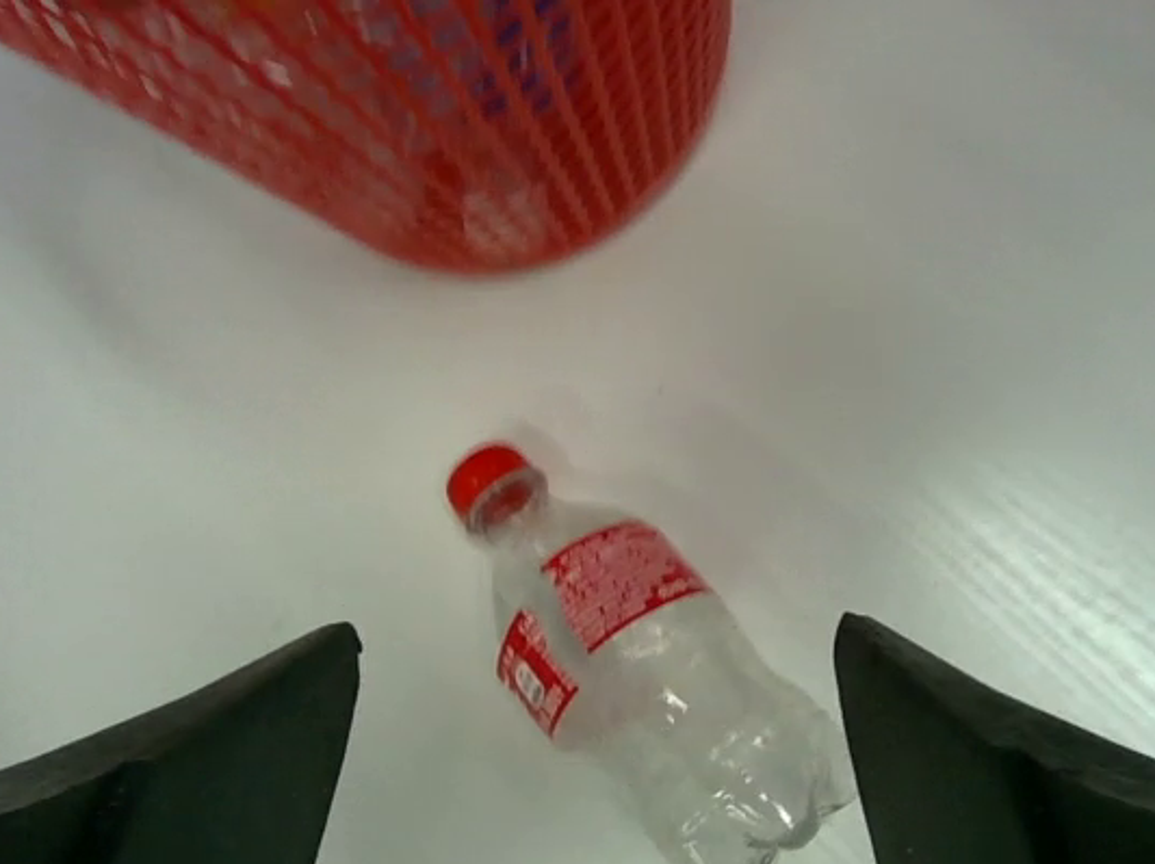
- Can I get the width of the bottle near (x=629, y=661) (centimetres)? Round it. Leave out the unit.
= 6
